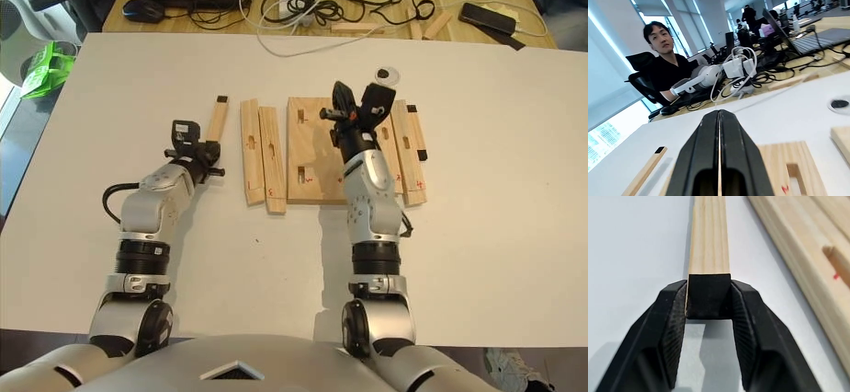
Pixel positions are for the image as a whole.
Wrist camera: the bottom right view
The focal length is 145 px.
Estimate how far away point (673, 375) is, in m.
0.066
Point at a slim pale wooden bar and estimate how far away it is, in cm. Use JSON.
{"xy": [709, 232], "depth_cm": 11.3}
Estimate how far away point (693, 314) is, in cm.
8.7
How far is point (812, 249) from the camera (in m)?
0.106
